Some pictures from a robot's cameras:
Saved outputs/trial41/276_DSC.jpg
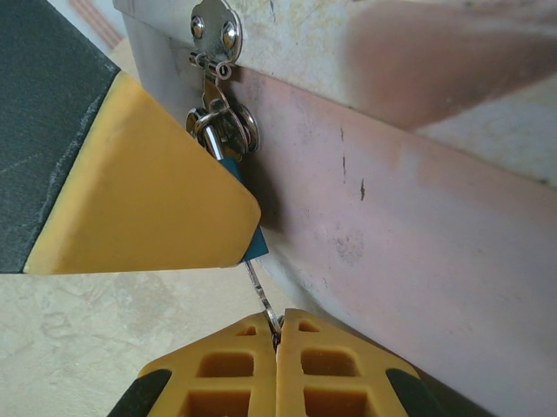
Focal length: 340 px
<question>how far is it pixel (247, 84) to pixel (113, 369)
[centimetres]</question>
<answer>23.8 cm</answer>
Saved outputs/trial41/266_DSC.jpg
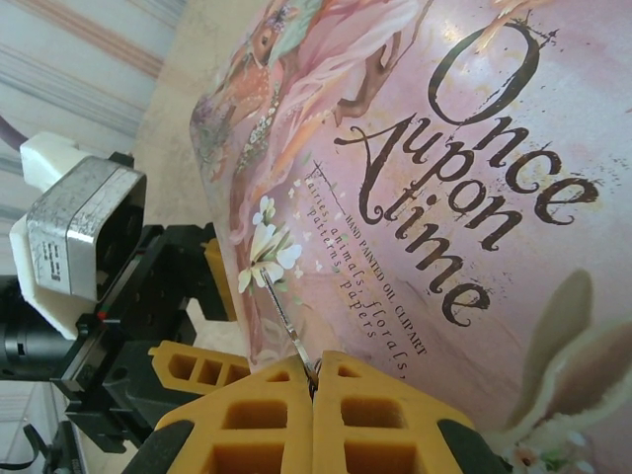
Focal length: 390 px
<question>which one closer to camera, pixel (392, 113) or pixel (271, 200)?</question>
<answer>pixel (392, 113)</answer>
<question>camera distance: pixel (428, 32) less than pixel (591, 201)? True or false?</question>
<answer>false</answer>
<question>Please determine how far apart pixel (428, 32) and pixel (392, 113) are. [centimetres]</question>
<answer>3.0 cm</answer>
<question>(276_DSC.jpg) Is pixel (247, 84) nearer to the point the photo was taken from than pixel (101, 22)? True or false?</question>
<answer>true</answer>
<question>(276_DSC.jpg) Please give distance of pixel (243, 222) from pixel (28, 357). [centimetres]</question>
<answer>30.0 cm</answer>
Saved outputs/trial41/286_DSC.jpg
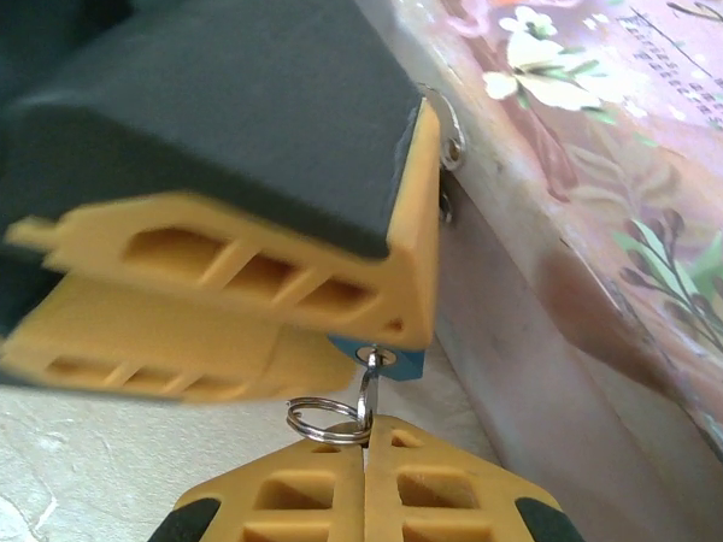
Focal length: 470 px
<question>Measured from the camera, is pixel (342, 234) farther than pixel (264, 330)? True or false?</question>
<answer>false</answer>
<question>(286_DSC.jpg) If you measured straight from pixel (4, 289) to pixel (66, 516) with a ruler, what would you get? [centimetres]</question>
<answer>9.4 cm</answer>
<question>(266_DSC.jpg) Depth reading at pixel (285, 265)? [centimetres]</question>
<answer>14.0 cm</answer>
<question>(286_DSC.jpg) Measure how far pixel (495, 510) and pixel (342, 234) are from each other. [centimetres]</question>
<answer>4.2 cm</answer>
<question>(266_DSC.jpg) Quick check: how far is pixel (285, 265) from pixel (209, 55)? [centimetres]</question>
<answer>40.6 cm</answer>
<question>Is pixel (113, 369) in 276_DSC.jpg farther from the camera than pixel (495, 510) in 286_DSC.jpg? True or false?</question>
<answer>true</answer>
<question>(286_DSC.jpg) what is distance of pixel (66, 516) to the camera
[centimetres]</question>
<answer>12.7 cm</answer>
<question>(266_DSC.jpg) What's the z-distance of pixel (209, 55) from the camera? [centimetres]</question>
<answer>45.6 cm</answer>
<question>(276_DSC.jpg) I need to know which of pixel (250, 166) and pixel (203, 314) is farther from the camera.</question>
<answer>pixel (203, 314)</answer>
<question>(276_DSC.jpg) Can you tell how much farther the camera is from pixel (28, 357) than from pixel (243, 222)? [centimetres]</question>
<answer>19.3 cm</answer>
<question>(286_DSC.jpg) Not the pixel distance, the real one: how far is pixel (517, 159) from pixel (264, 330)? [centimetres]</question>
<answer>5.6 cm</answer>
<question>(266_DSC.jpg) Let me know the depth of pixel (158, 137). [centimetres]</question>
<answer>51.4 cm</answer>
